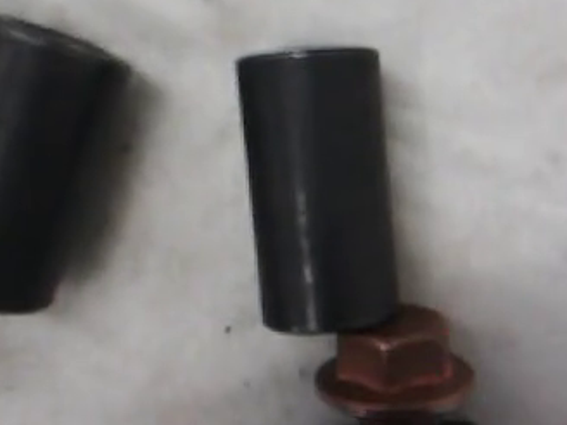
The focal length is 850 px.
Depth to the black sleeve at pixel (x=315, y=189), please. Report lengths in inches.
approx. 3.7 inches
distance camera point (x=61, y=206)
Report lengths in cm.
approx. 10.2 centimetres
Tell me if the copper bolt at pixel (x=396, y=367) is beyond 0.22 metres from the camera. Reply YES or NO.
NO
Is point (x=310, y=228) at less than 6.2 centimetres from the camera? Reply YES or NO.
NO
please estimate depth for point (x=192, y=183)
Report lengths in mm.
approx. 104 millimetres
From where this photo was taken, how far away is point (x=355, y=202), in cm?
approx. 9.6 centimetres
